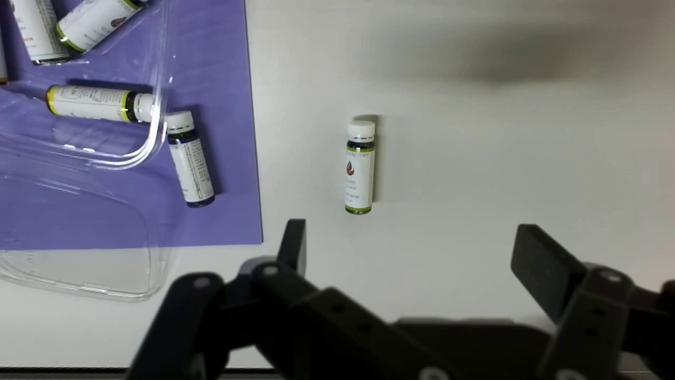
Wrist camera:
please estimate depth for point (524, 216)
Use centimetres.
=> 36.8
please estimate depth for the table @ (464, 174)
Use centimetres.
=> 34.9
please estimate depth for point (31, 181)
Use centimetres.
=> 33.4
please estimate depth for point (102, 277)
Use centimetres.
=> 37.5
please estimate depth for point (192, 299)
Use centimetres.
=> 10.0
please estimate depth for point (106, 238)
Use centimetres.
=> 35.9
